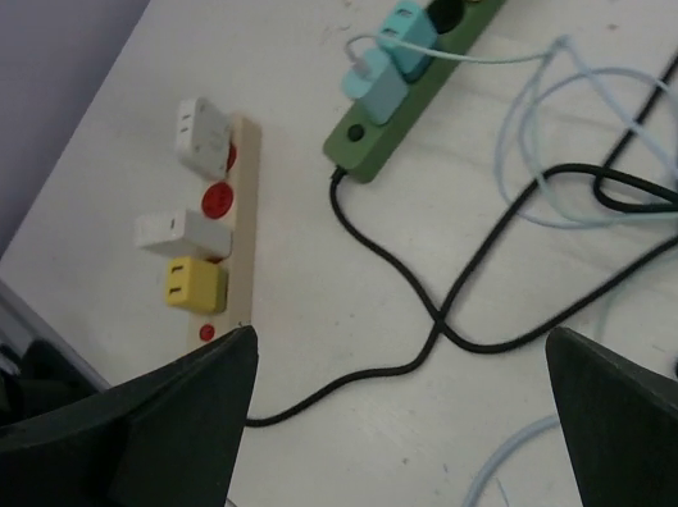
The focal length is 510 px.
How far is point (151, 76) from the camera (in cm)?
60.1
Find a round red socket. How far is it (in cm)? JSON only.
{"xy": [218, 200], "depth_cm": 46.5}
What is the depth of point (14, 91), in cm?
59.2
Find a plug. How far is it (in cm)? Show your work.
Location: (204, 127)
Opposite edges: (200, 175), (206, 98)
Size in pixels = √((206 − 200)² + (175 − 98)²) = 77 px
True size ≈ 6.7 cm
Distance = focal length × true size / size in pixels = 510 × 6.7 / 77 = 44.4 cm
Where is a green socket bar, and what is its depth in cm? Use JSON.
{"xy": [360, 146], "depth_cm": 42.3}
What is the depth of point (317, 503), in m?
0.392
